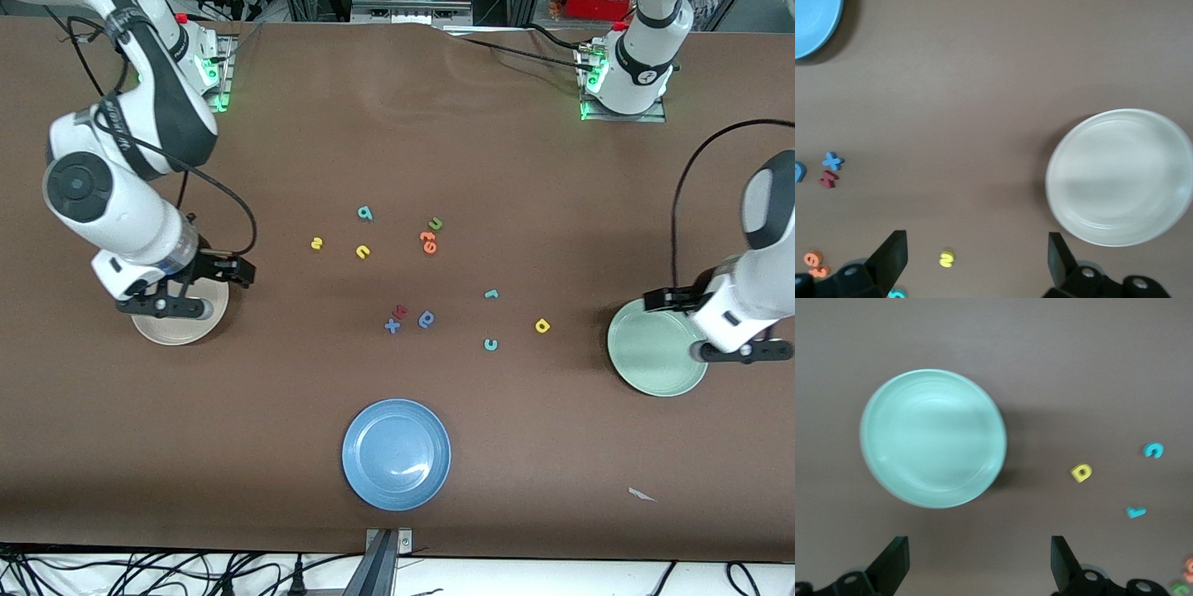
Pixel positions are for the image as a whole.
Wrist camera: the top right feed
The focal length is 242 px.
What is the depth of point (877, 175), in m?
0.379
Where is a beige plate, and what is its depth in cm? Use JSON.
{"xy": [1119, 176], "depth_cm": 34.7}
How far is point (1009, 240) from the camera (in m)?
0.386
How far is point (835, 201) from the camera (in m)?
0.395
